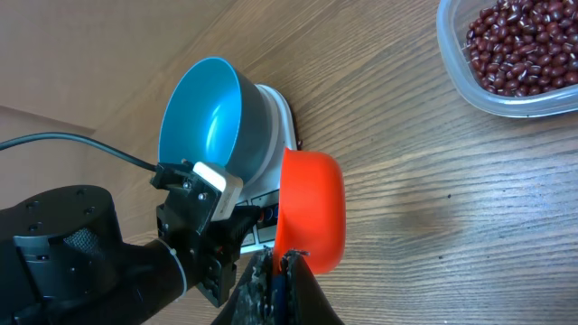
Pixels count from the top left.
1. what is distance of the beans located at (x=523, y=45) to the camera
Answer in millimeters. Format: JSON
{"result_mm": 194}
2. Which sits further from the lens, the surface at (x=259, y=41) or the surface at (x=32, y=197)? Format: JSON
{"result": "surface at (x=259, y=41)"}
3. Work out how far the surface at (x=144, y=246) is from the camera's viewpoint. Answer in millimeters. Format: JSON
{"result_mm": 250}
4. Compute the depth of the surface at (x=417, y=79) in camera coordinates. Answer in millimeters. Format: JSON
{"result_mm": 282}
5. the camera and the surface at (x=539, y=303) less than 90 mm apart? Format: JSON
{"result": false}
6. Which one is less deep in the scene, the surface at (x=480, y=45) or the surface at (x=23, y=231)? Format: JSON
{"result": "surface at (x=23, y=231)"}
